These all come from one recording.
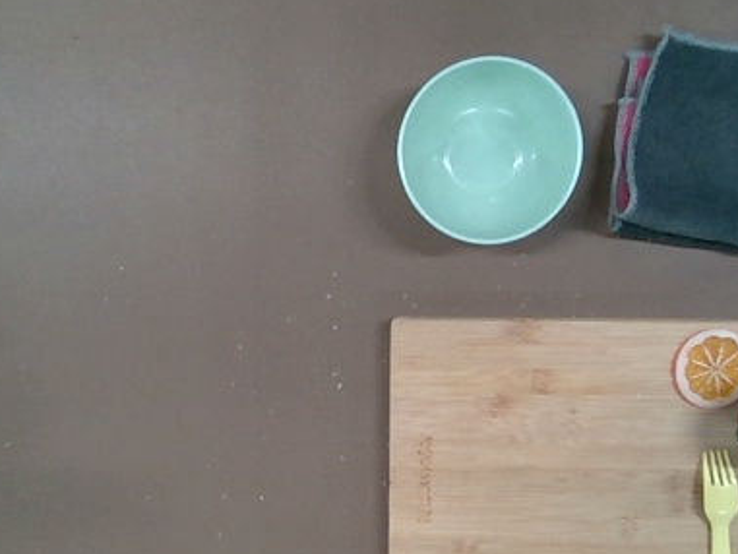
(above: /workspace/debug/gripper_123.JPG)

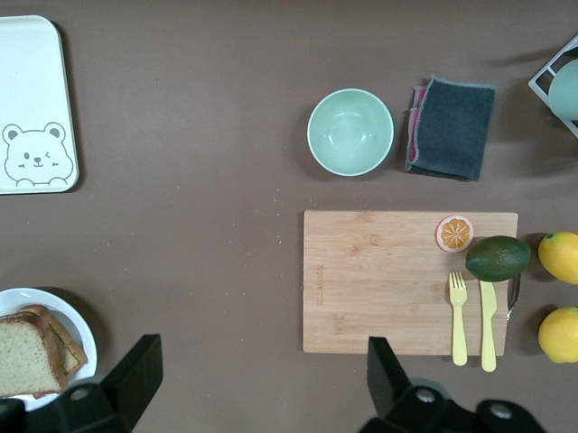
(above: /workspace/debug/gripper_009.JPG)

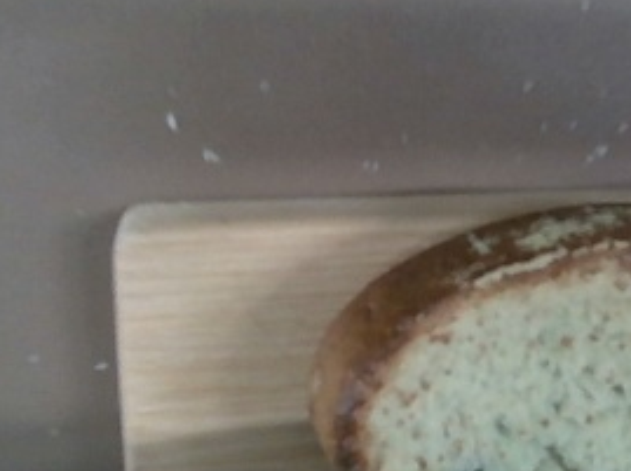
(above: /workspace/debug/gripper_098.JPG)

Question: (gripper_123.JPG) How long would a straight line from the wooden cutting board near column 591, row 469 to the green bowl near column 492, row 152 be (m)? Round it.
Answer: 0.24

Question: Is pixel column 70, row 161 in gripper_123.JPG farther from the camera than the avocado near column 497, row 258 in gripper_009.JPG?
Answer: yes

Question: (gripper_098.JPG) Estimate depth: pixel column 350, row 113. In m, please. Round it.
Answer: 0.18

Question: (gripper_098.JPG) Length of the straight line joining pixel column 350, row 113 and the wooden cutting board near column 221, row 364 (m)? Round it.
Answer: 0.05

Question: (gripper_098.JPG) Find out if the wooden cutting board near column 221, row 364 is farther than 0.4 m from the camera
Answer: no

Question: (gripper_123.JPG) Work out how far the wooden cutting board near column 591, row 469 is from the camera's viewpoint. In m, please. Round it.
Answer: 0.55

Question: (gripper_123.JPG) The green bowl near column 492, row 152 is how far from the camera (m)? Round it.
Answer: 0.54

